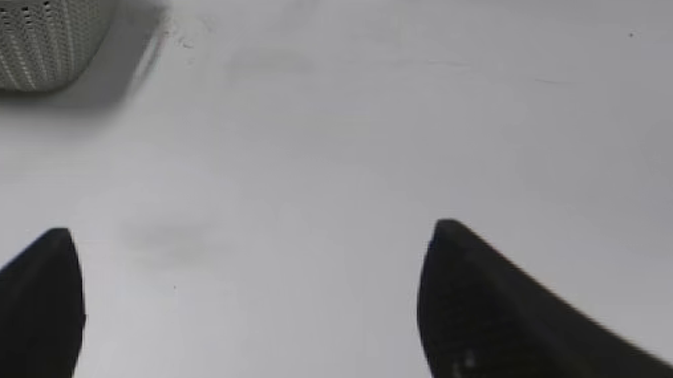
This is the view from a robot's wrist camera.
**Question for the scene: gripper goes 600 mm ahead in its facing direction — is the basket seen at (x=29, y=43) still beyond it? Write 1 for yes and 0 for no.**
0

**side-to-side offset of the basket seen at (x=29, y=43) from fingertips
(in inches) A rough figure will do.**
It's 5 in left.

